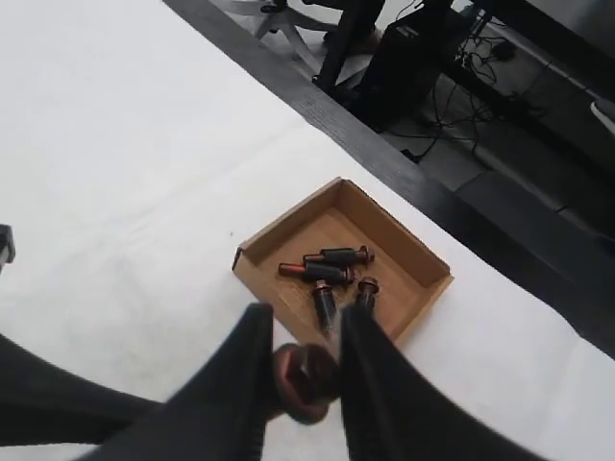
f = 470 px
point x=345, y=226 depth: 51.9 centimetres
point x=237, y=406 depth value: 7.3 centimetres
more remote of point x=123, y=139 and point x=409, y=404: point x=123, y=139
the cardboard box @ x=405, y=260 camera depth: 50.0 centimetres
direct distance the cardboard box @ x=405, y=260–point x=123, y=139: 32.3 centimetres
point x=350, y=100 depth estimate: 179.0 centimetres
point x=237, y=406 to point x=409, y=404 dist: 2.7 centimetres
